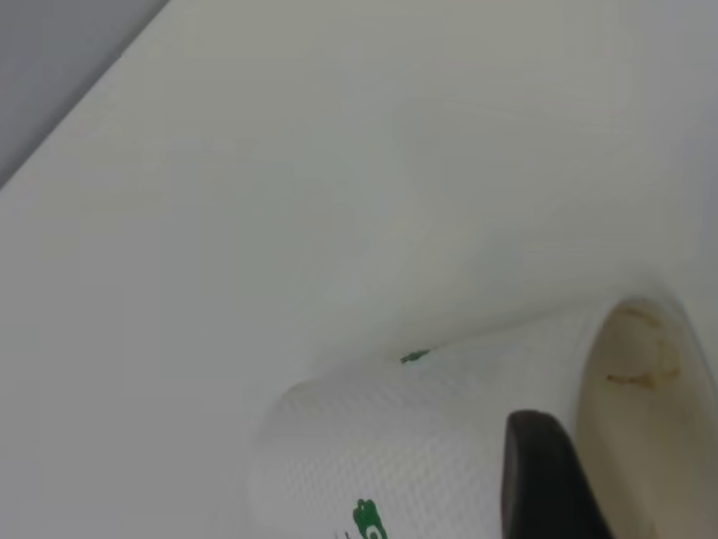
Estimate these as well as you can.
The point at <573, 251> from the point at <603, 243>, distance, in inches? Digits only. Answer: 0.4
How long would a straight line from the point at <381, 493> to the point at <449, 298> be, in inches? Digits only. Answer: 3.8
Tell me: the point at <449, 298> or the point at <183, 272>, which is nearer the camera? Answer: point at <449, 298>
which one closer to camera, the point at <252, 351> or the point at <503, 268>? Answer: point at <503, 268>
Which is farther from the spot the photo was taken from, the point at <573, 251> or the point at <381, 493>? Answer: point at <573, 251>
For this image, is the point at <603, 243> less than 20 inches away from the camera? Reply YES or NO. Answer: YES.
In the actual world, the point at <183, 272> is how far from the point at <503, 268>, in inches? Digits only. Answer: 6.1
